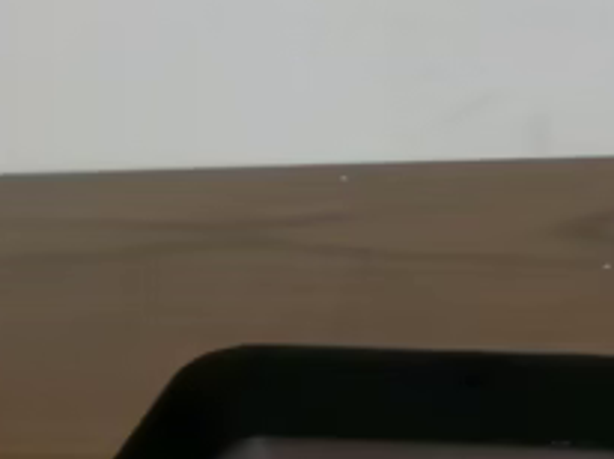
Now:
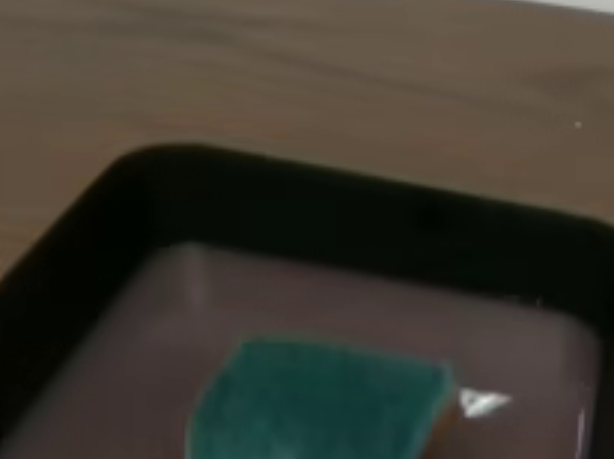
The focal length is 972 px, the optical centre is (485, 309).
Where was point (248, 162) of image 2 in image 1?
[298, 354]
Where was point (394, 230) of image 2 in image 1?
[441, 397]
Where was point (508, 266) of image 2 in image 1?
[553, 414]
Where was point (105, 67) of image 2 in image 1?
[164, 285]
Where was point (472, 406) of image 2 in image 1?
out of view
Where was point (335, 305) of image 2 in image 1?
out of view
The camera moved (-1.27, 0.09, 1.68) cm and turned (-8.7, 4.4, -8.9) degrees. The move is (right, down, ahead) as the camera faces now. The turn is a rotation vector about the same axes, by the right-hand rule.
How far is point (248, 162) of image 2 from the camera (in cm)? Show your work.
Same point in image 1: (298, 354)
Lens distortion: small
With the camera's turn undone = (298, 354) rotated by (8.7, -4.4, 8.9) degrees = (225, 170)
Shift in x = 225 - 248 = -23 px
Pixels from centre = 225 - 485 = -260 px
Depth = (focal length * move right - pixels from centre * move ahead) / shift = (972 * (-1.27) - (-260) * 1.68) / (-23) = (-1234.44 - (-436.8)) / (-23) = -797.64 / (-23) = 34.7 cm
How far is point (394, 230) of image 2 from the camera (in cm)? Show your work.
Same point in image 1: (441, 397)
Lens distortion: small
With the camera's turn undone = (441, 397) rotated by (8.7, -4.4, 8.9) degrees = (364, 236)
Shift in x = 364 - 394 = -30 px
Pixels from centre = 364 - 485 = -121 px
Depth = (focal length * move right - pixels from centre * move ahead) / shift = (972 * (-1.27) - (-121) * 1.68) / (-30) = (-1234.44 - (-203.28)) / (-30) = -1031.16 / (-30) = 34.4 cm
